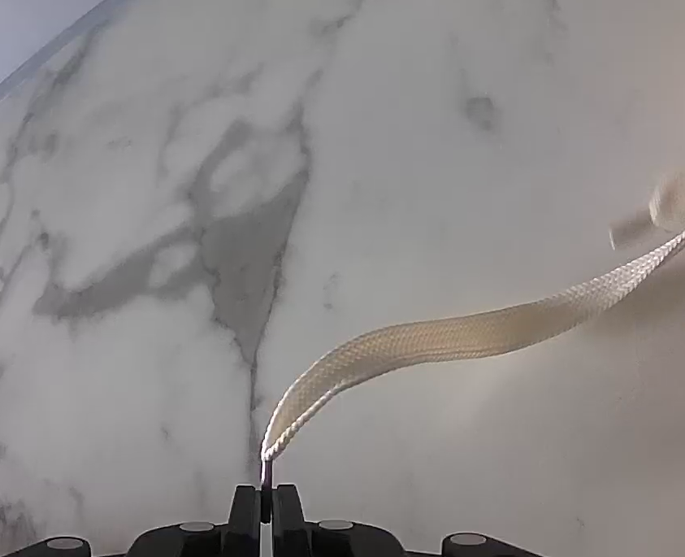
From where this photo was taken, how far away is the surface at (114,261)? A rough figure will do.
28 centimeters from the camera.
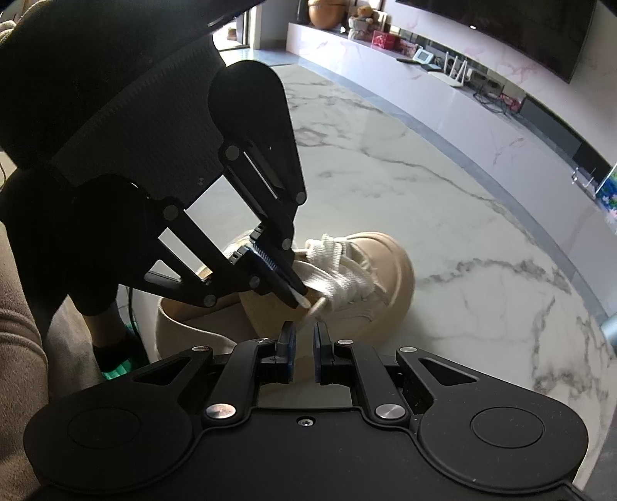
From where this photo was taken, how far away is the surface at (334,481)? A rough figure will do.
4 centimeters from the camera.
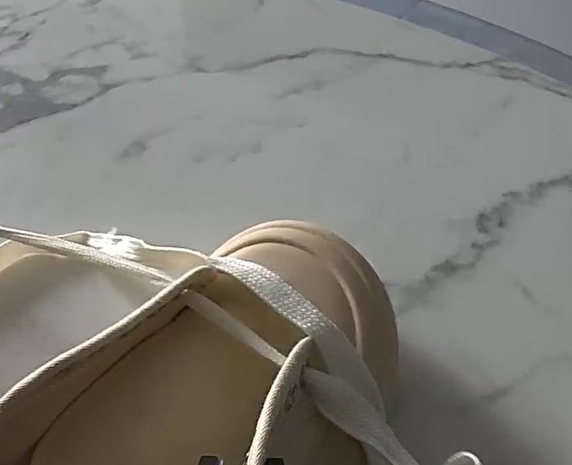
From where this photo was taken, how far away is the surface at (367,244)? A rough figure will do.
32 centimeters from the camera.
